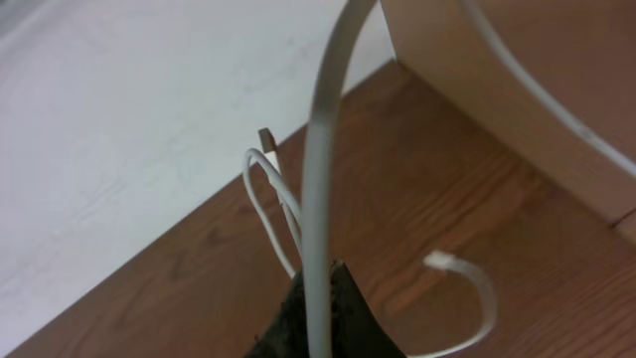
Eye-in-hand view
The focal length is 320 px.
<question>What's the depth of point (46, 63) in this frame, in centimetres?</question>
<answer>35.4 cm</answer>
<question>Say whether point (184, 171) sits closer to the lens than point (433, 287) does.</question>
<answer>No</answer>
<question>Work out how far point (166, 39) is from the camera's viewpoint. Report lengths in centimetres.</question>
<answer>39.6 cm</answer>
